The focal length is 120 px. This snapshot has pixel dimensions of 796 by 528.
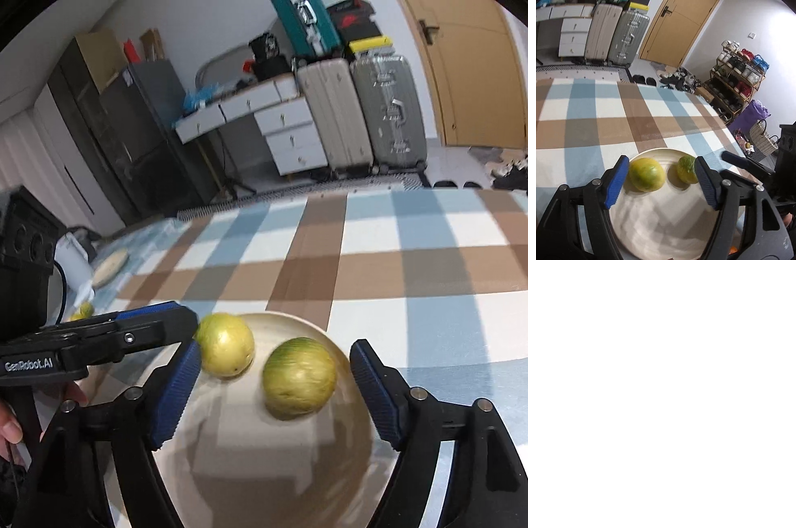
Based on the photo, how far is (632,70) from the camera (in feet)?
4.825

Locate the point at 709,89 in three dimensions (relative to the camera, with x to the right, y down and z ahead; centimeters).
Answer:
(62.0, -57.3, 160.1)

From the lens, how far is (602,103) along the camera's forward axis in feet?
0.792

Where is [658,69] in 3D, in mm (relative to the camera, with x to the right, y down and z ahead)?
(-127, -1013, 1882)

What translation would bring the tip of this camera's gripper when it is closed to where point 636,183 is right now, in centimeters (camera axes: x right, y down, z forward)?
(-3.2, 3.8, 1.0)

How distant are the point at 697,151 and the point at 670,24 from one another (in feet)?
7.252

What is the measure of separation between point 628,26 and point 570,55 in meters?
0.770

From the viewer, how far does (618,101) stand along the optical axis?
26.9 centimetres

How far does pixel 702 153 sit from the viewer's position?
0.921ft

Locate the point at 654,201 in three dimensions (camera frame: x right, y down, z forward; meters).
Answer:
(-0.016, 0.105, 0.159)

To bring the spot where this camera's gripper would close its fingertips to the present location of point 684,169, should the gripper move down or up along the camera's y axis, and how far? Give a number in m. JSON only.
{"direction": "down", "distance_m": 0.031}

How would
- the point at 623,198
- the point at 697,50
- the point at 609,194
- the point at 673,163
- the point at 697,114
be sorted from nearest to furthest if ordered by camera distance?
the point at 609,194 < the point at 623,198 < the point at 673,163 < the point at 697,114 < the point at 697,50

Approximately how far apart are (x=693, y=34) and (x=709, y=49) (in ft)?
1.507

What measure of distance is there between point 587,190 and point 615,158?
0.120 metres

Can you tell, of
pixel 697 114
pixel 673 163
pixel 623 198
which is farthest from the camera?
pixel 697 114

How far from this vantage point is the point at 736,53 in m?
1.172

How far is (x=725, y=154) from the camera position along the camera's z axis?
0.193 metres

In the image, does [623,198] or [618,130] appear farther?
[618,130]

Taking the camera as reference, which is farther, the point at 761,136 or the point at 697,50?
the point at 697,50

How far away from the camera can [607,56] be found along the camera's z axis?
1192 millimetres

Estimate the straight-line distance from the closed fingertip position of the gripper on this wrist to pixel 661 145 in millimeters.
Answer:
111

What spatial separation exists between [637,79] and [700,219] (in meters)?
1.376

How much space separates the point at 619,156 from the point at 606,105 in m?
0.124

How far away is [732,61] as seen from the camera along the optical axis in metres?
1.209

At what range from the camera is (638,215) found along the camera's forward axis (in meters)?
0.135

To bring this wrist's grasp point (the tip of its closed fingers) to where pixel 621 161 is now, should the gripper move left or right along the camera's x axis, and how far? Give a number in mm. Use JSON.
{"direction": "left", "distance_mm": 37}

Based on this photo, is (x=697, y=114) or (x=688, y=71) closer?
(x=697, y=114)
